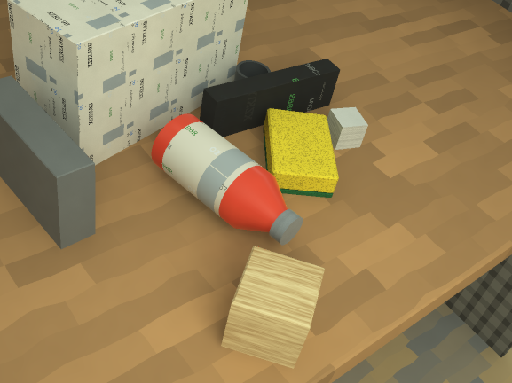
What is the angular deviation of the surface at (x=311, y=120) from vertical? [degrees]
90
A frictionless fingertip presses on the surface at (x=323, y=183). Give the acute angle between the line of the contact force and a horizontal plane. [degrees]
0
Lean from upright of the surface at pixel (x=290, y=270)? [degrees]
90
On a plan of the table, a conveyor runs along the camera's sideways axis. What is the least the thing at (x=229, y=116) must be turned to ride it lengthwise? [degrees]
35
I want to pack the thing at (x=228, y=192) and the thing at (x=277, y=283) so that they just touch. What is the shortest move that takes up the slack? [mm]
41
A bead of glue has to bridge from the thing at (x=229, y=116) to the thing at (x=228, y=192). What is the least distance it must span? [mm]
24
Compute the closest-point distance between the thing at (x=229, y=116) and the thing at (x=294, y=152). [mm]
4
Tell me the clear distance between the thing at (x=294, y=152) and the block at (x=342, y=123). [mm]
6
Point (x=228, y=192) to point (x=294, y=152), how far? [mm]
110
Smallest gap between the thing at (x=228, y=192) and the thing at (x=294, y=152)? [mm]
17
